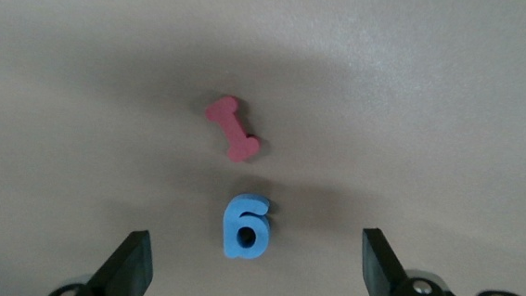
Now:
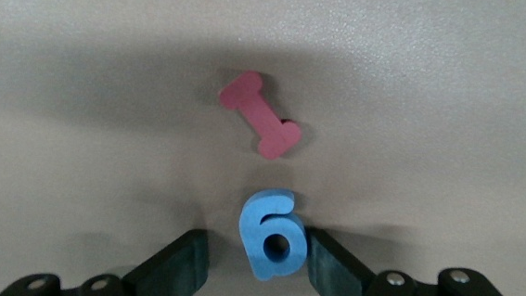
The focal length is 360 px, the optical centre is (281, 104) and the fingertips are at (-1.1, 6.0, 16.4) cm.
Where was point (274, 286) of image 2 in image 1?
[236, 263]
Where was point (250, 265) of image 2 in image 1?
[223, 245]
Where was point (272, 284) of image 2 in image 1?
[235, 262]
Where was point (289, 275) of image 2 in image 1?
[250, 258]
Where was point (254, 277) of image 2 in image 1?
[223, 255]
